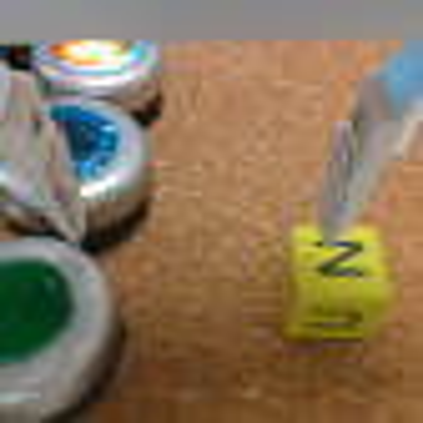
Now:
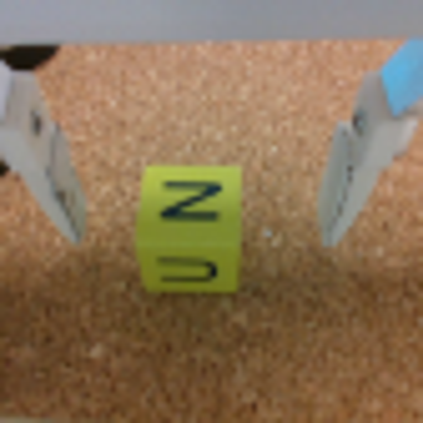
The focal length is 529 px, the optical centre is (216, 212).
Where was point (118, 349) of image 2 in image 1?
[270, 391]
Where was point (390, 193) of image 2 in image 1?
out of view
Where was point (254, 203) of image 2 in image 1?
hidden
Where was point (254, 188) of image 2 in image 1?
hidden
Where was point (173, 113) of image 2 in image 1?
[275, 171]
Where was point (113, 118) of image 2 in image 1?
[222, 174]
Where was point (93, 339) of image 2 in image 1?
[246, 382]
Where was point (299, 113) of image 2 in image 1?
[387, 173]
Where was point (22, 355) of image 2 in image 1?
[187, 395]
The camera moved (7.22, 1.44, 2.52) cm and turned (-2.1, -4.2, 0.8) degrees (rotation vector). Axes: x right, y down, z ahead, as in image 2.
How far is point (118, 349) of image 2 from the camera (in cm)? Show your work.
In image 1: (270, 391)
Lens distortion: small
Corrected for the turn = (270, 391) rotated by (2.1, 4.2, -0.8) degrees = (311, 370)
Disparity in x = 311 - 118 = 193 px
Pixels from centre = 311 - 216 = 95 px
Depth = (focal length * move right - pixels from centre * move ahead) / disparity = (529 * 7.22 - 95 * 2.52) / 193 = (3819.38 - 239.4) / 193 = 3579.98 / 193 = 18.5 cm
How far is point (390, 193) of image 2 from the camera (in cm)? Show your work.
In image 1: out of view, so can't triangulate
Depth by eye ~ 22.1 cm
